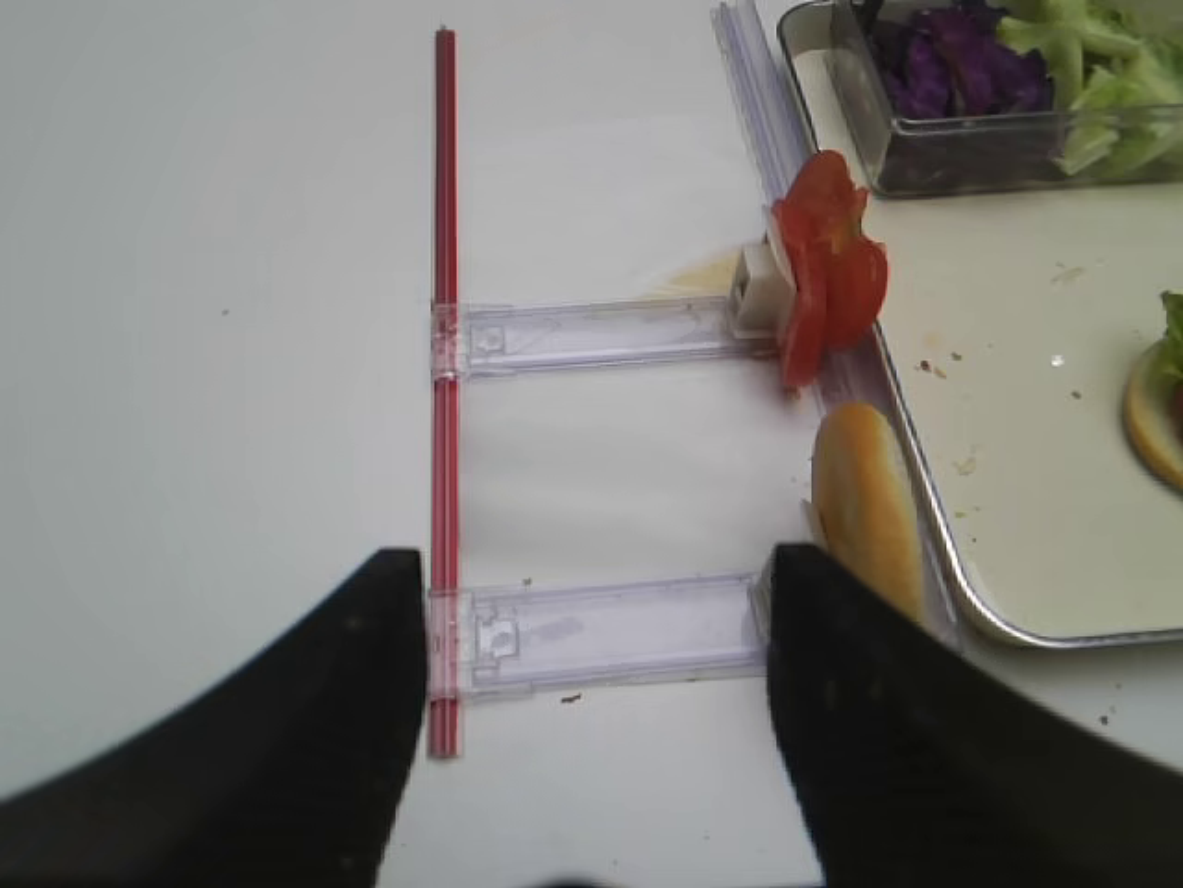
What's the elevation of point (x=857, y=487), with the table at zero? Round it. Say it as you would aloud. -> nine centimetres
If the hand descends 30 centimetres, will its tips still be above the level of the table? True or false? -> false
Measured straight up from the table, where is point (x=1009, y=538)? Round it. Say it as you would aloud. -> zero centimetres
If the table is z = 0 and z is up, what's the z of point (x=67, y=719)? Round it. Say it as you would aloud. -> zero centimetres
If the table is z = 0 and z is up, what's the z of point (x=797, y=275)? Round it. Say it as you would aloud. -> five centimetres
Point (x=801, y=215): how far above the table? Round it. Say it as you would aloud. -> four centimetres
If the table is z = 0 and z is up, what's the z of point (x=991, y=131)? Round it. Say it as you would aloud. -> four centimetres
